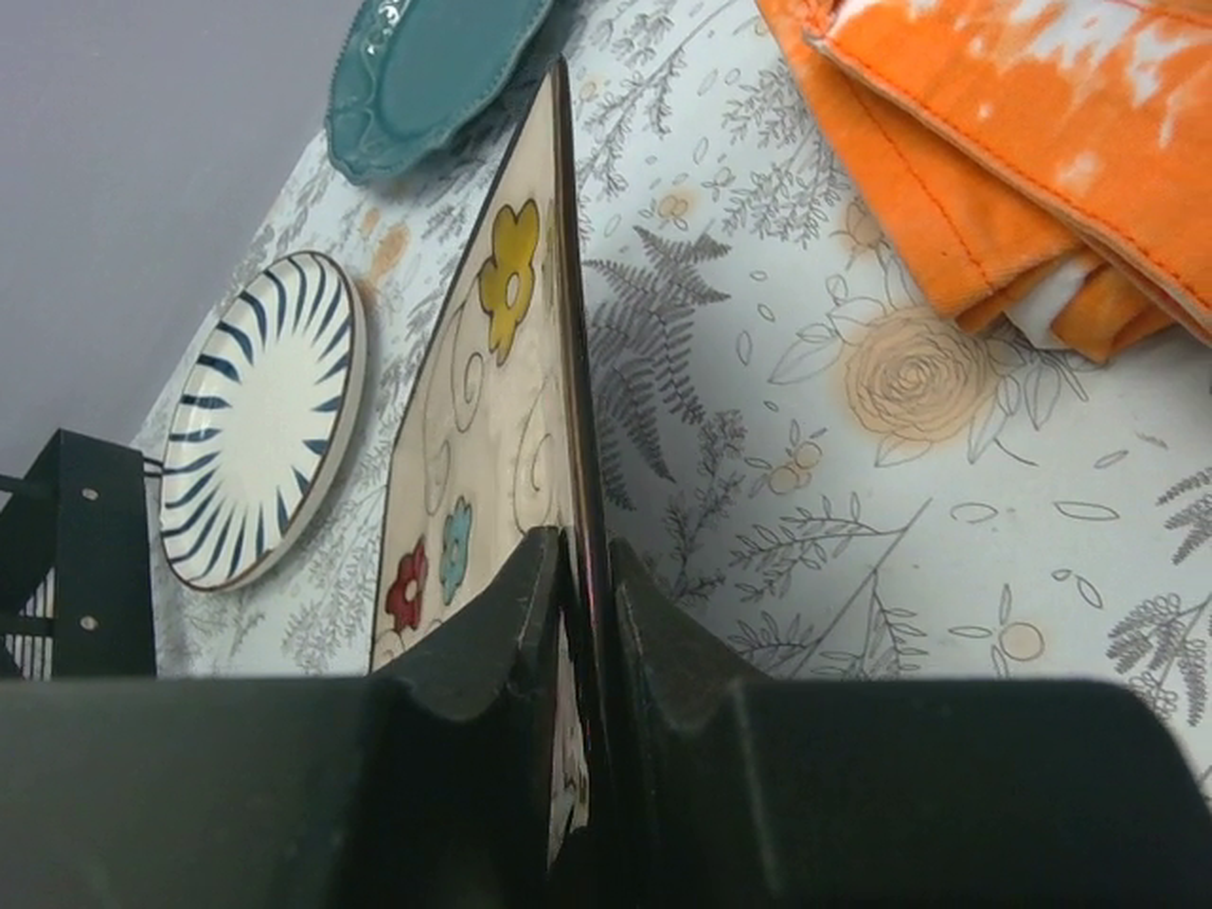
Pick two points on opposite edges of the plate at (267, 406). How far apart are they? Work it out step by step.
True size ≈ 20.0 cm
Opposite edges: (192, 585), (332, 259)
Apparent size = √((332 − 192)² + (585 − 259)²) = 355 px
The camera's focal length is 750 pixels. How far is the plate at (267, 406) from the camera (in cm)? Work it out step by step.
Depth = focal length × true size / apparent size = 750 × 20.0 / 355 = 42.3 cm
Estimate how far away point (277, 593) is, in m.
0.386
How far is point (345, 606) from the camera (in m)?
0.346
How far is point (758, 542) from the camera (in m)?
0.226
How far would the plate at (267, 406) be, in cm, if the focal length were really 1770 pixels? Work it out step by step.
Depth = focal length × true size / apparent size = 1770 × 20.0 / 355 = 99.7 cm
